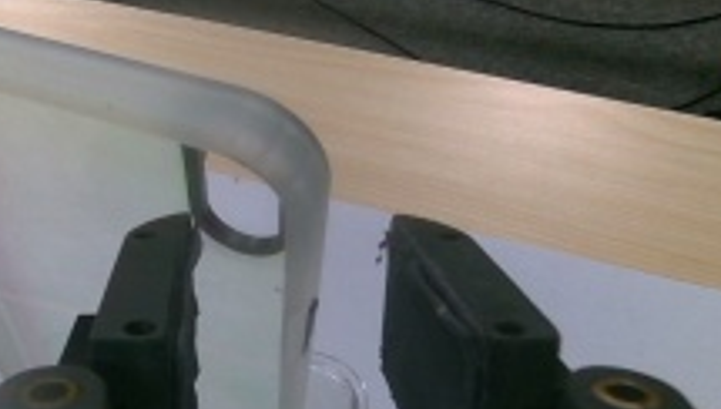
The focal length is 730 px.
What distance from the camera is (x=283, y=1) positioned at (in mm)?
1410

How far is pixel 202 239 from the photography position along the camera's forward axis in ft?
0.315

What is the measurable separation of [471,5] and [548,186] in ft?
3.924

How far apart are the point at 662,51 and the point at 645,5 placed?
0.118 meters

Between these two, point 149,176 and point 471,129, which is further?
point 471,129

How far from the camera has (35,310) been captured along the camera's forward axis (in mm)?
153

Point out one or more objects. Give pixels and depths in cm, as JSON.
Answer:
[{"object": "frosted phone case", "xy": [72, 246], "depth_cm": 12.0}]

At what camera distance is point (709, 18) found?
4.814 feet

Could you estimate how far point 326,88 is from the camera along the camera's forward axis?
1.083 ft

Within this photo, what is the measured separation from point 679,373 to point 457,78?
157 mm

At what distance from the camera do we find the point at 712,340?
0.807 feet

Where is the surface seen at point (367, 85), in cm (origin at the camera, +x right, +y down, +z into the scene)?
(0.2, -5.3, 33.3)

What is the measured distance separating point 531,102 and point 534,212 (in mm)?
59

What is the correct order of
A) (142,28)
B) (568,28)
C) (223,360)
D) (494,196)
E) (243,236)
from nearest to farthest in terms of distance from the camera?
1. (243,236)
2. (223,360)
3. (494,196)
4. (142,28)
5. (568,28)

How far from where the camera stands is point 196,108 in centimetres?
7.5

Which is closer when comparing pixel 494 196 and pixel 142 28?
pixel 494 196

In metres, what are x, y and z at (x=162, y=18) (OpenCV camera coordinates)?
(-0.097, -0.091, 0.349)

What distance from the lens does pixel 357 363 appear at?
0.753 feet
